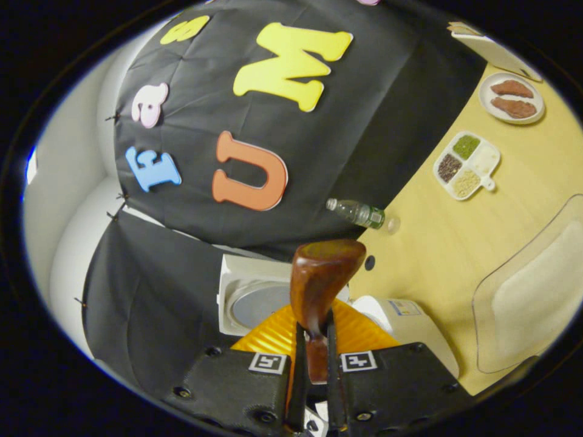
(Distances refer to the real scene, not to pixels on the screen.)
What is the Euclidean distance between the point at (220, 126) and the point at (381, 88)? I get 0.523 meters.
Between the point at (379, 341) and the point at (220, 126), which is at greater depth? The point at (220, 126).
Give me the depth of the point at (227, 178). I'd say 0.669 meters.
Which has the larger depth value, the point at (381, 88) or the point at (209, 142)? Looks like the point at (209, 142).
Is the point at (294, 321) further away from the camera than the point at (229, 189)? No
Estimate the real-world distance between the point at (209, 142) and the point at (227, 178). About 0.166 meters, straight-line.
